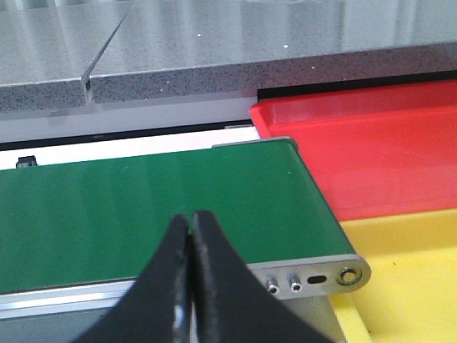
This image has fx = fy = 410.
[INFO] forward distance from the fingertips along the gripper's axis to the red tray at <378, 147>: 0.353 meters
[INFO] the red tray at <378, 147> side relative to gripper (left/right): right
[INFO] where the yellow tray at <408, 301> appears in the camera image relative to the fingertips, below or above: below
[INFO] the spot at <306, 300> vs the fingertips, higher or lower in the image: lower
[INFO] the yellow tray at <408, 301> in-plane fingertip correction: right 0.154 meters, down 0.147 meters
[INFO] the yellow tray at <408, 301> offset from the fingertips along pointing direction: 0.139 meters
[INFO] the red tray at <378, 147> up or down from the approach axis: down
